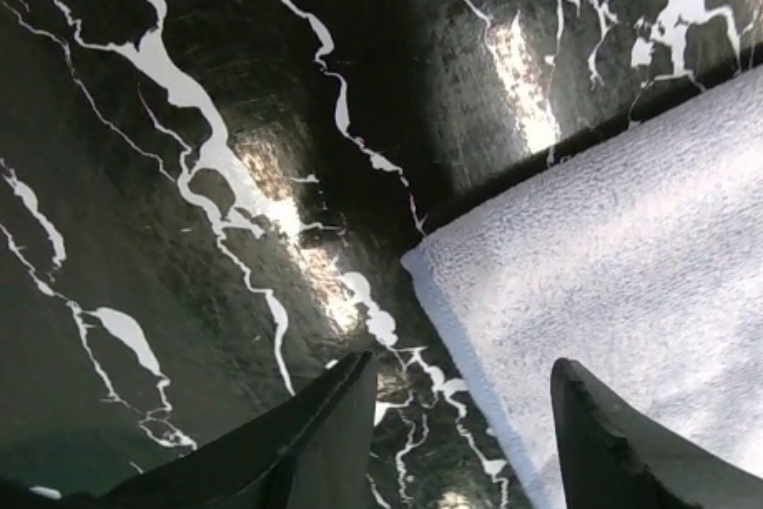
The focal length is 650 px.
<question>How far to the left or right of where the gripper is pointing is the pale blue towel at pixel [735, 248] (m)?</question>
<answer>right: 0.083 meters</answer>
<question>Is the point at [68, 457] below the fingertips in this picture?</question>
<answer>yes</answer>
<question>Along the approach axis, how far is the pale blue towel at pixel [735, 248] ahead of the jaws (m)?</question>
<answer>0.056 meters</answer>
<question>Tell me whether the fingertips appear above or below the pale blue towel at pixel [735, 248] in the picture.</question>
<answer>below</answer>
